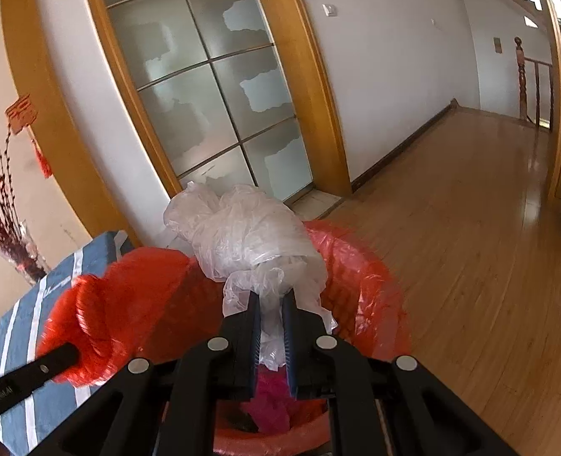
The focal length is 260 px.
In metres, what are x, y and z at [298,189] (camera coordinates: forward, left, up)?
(1.839, -0.131, 0.274)

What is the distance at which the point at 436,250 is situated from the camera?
115.6 cm

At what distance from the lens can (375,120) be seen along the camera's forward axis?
168.4cm

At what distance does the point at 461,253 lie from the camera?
108.2cm

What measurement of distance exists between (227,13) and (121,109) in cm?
88.5

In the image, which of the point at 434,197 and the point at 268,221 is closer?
the point at 268,221

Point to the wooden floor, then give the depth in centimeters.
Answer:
[482,224], 116.4 centimeters

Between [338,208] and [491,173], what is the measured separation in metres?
1.30

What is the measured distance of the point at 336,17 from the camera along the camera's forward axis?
1.18 m

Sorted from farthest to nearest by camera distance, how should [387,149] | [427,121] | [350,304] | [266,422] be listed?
[427,121] > [387,149] > [350,304] > [266,422]

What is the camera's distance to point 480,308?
2.702 feet

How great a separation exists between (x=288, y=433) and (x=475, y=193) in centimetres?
183.3

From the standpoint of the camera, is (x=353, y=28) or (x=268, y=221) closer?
(x=268, y=221)

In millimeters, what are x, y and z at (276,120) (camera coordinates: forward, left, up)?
(1529, 19, 674)

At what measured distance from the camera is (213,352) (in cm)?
7.1

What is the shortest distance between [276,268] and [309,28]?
1475mm

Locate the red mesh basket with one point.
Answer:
(373, 291)

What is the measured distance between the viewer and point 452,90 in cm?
254.3

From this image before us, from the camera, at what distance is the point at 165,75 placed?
3.396 feet
